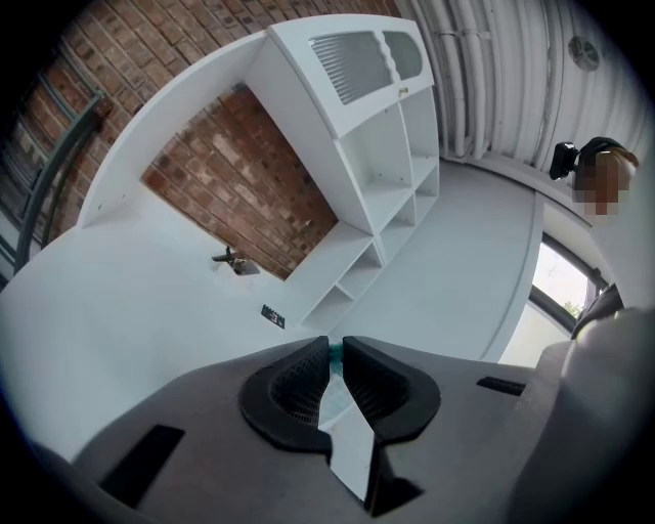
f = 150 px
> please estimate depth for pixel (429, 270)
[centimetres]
~87.8 cm
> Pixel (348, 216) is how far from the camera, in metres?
~0.670 m
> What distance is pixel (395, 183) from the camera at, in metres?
~0.706 m
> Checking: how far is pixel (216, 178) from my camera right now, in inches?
~16.9 in
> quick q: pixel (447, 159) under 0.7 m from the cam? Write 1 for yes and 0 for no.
0
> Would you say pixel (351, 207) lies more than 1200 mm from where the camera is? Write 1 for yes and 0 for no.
0
